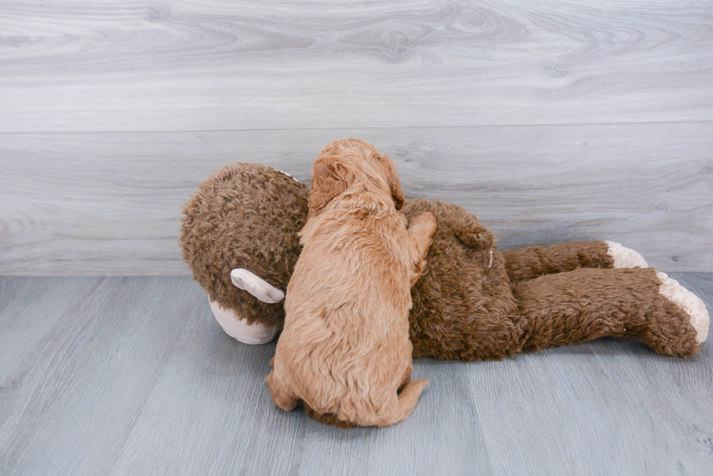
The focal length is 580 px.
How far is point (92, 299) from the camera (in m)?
0.775
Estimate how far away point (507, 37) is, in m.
0.672
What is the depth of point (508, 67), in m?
0.684
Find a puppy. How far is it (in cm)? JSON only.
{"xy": [351, 293], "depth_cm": 51.5}
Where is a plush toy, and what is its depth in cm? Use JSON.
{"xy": [449, 286], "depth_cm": 61.2}
